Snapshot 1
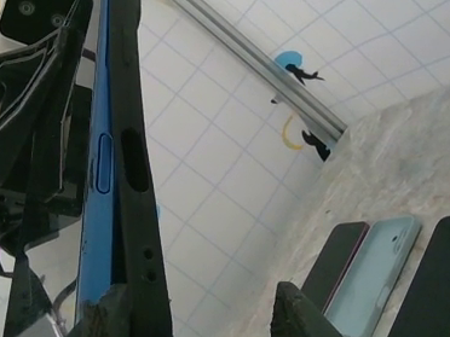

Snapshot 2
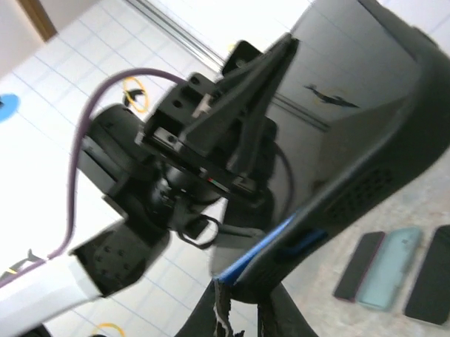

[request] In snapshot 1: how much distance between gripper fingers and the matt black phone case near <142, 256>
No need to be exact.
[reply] 2 cm, roughly.
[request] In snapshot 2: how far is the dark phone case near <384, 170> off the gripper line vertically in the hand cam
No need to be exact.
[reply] Just 5 cm up.
